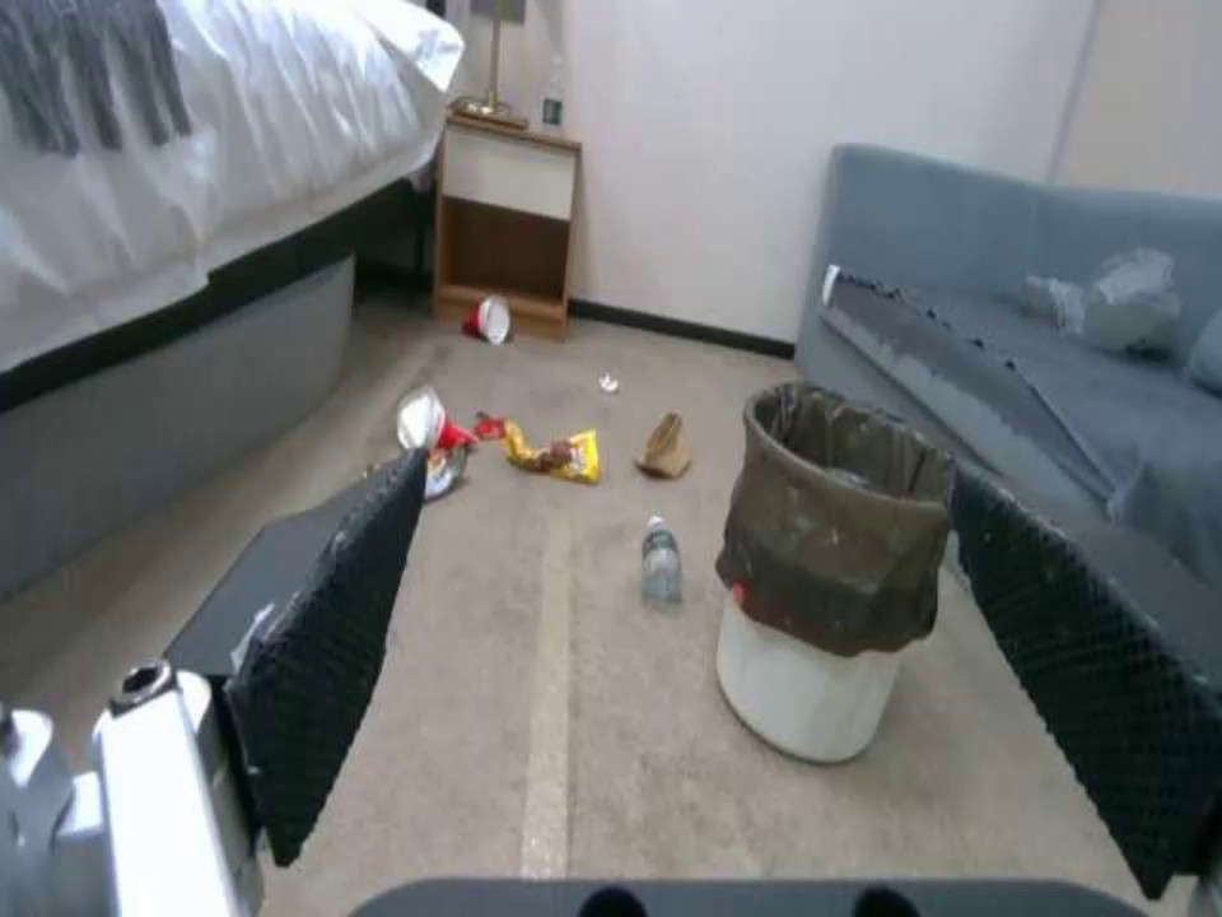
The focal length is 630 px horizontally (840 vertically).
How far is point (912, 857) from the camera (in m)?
0.600
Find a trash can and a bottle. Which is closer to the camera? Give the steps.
Trash can: pixel (838, 524), depth ≈ 58.1 cm
Bottle: pixel (660, 549), depth ≈ 86.4 cm
Compare the depths: 58.1 < 86.4
Answer: trash can
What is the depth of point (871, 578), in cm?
58.4
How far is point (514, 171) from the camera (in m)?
1.615
